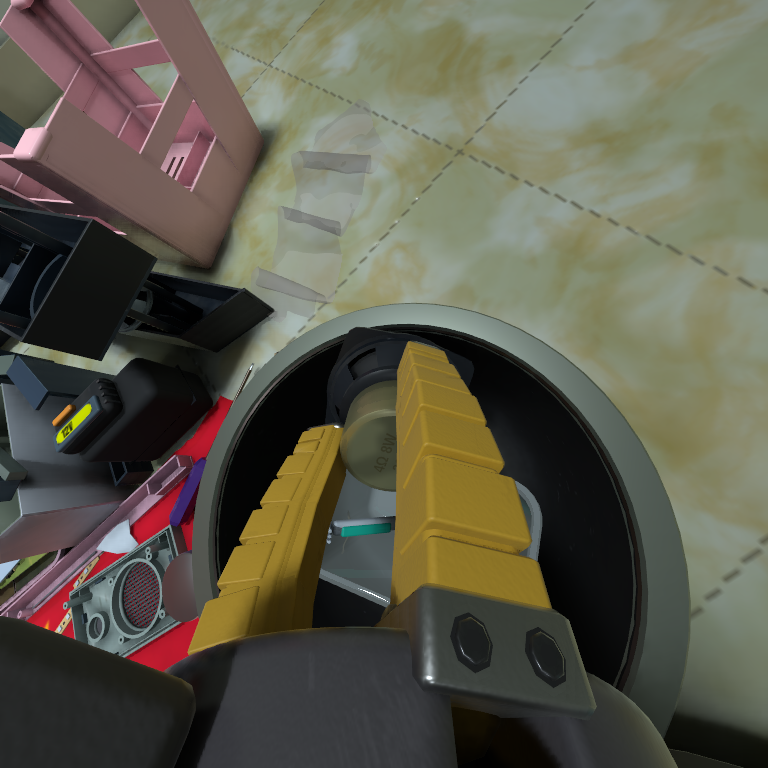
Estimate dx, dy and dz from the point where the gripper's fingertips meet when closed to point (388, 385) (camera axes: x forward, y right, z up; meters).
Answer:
(-0.010, -0.003, 0.021)

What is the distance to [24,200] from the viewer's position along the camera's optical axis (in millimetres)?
344

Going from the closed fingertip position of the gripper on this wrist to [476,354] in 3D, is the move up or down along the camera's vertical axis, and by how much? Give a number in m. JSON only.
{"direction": "up", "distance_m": 0.039}

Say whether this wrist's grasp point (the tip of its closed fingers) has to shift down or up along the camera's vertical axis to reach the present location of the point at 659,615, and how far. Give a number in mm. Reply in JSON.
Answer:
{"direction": "down", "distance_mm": 62}

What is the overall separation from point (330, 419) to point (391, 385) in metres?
0.060

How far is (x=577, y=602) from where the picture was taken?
0.494 feet

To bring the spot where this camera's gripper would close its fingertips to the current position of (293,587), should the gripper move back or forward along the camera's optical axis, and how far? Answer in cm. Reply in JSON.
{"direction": "back", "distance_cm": 6.3}

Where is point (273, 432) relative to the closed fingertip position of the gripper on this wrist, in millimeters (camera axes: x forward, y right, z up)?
(63, -83, -12)

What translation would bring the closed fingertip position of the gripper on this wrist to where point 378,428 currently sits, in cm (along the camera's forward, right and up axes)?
(-2.2, -0.7, 0.4)

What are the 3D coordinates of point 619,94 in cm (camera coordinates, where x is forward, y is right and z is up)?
(28.8, 23.7, 29.1)

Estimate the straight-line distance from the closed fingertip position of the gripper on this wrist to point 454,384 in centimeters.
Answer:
6.2

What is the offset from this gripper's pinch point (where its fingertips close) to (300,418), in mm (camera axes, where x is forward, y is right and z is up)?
(83, -70, -5)

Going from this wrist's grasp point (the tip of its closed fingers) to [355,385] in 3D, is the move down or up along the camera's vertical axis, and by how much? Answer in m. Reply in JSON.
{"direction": "up", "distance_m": 0.021}

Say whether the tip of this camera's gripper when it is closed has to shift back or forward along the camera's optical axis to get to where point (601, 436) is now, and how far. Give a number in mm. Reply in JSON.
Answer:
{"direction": "back", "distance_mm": 19}

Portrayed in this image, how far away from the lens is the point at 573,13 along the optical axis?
1.064 feet

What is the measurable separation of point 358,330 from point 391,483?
0.250 ft

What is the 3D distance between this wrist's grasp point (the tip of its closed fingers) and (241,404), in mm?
101

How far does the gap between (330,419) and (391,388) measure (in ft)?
0.201

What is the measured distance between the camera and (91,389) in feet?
0.907

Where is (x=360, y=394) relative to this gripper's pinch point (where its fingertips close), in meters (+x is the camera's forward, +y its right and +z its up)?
(-0.004, -0.016, 0.017)
